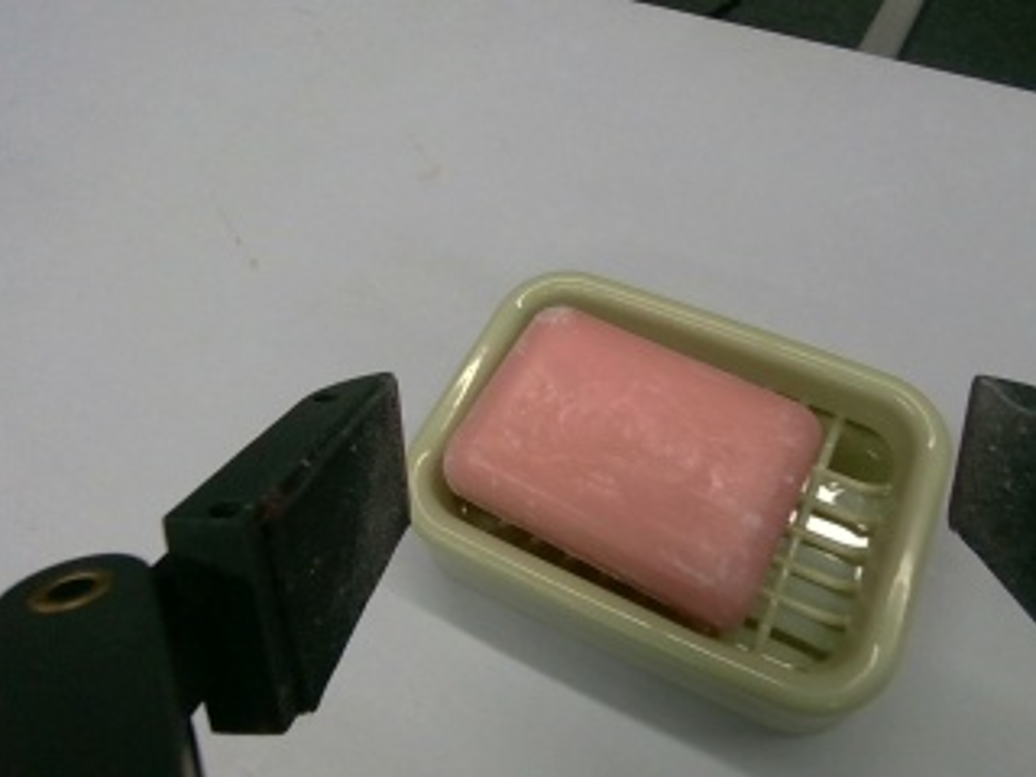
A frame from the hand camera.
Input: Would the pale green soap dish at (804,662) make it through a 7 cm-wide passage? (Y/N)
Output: N
